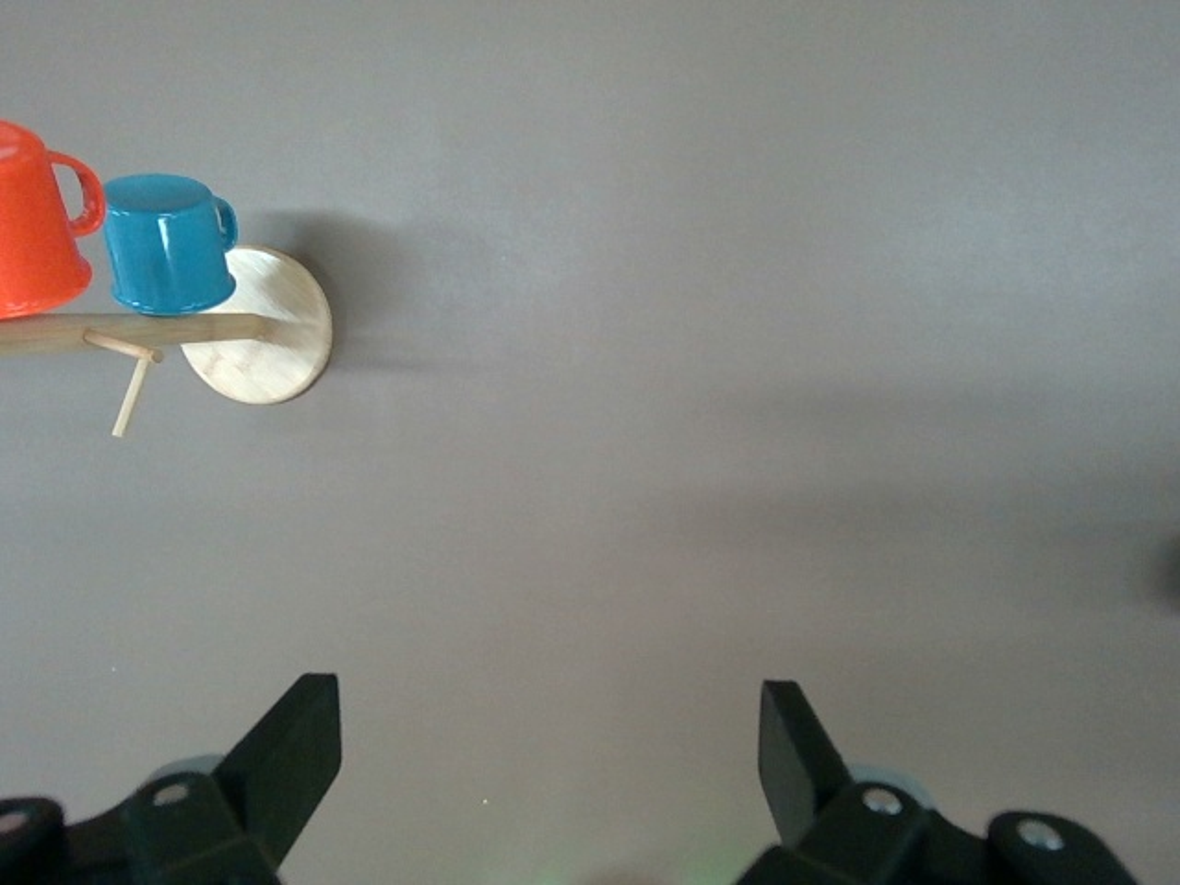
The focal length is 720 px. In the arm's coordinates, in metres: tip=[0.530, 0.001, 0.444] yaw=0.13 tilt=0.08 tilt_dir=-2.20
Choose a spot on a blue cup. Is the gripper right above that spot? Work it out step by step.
Blue cup: at (170, 231)
Going straight down, the gripper lands at: (611, 447)
Gap right in the image: about -0.269 m
Gap up in the image: about 0.162 m
Image right, in the arm's axes = (cos(yaw), sin(yaw)) = (cos(0.13), sin(0.13)) = (0.992, 0.130)
Image up, in the arm's axes = (-sin(yaw), cos(yaw)) = (-0.130, 0.992)
Move = gap right * image right + gap up * image up = -0.269 * (0.992, 0.130) + 0.162 * (-0.130, 0.992) = (-0.288, 0.126) m
New position = tip + move = (0.530, 0.001) + (-0.288, 0.126) = (0.242, 0.127) m
Distance to move = sqrt((-0.288)^2 + 0.126^2) = 0.314 m
Lined up (within 0.02 m)? 0.314 >= 0.02, so no
